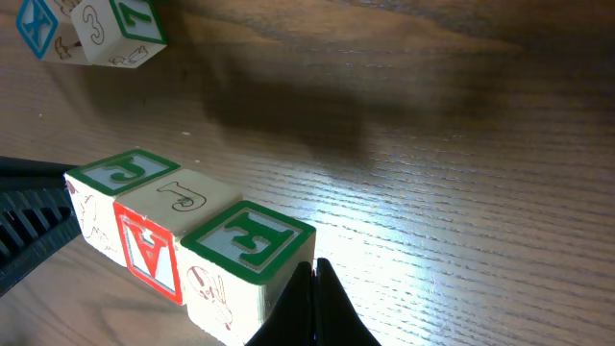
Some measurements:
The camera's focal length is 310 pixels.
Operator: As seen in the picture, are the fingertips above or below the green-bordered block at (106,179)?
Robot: Below.
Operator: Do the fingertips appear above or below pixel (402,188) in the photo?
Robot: Below.
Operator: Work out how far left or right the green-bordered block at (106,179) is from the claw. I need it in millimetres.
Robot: 71 millimetres left.
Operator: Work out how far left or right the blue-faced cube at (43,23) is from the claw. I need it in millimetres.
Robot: 146 millimetres left.
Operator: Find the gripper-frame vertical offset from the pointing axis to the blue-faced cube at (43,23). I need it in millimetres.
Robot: 75 millimetres up.
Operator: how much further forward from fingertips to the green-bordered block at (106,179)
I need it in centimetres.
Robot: 2.7 centimetres.
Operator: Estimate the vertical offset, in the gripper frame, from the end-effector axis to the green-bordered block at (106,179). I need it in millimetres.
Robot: 23 millimetres up.
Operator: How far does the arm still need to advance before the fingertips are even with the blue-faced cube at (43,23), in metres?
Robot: 0.118 metres.
